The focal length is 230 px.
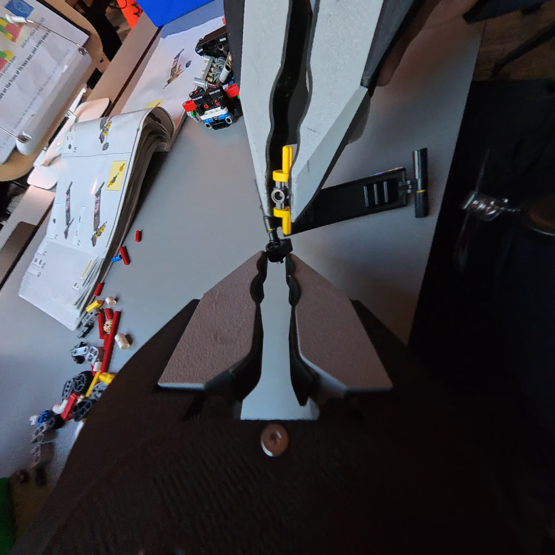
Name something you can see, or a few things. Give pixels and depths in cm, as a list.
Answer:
- open instruction booklet [99,194]: 30.6 cm
- part-built model [215,99]: 26.0 cm
- small black connector [279,247]: 13.7 cm
- black cross bar [420,183]: 14.5 cm
- grey table [194,186]: 26.8 cm
- long black panel [353,197]: 15.7 cm

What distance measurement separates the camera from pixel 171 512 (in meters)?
0.041

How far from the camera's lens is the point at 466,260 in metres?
0.156

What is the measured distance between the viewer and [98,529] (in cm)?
3.9

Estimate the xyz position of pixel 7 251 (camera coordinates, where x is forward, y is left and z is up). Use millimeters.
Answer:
(436, 506, 49)

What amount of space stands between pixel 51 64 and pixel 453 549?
2.153ft

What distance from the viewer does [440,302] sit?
0.535ft

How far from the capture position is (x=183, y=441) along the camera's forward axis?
0.049 m

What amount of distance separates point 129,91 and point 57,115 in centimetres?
14.2

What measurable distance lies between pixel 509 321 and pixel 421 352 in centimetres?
6.6

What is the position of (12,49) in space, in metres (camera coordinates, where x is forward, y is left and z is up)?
(0.360, 0.410, 0.352)

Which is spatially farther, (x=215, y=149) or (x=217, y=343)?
(x=215, y=149)

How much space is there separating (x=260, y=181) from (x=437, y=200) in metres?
0.117

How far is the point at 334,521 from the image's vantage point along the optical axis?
0.131 ft

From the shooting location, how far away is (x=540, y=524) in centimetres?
16.1

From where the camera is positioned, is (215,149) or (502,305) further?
(215,149)

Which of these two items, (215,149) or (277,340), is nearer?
(277,340)

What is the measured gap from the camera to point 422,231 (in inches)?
5.96
